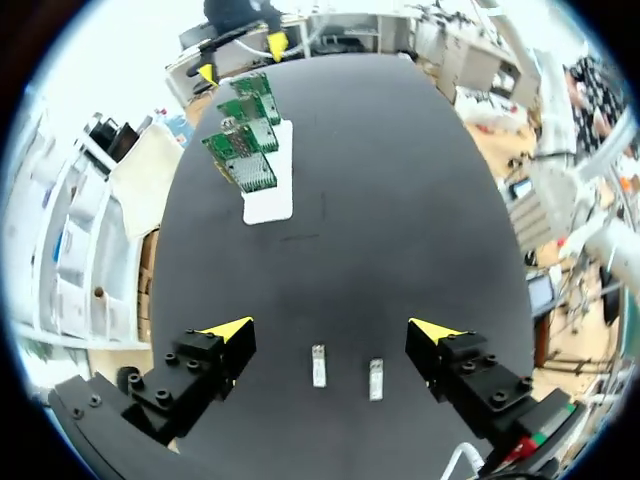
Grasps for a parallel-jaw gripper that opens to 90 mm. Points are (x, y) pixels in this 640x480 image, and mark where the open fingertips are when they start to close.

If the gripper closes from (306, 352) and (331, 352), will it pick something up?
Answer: Yes

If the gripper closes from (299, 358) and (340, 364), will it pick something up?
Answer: Yes

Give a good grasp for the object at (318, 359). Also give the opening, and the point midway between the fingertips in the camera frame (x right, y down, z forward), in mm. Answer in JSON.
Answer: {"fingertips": [[305, 366], [333, 366]], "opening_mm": 36, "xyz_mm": [-13, 153, 233]}

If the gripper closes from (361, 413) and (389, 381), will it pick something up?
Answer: No

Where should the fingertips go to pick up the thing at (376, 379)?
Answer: [[361, 384], [389, 381]]

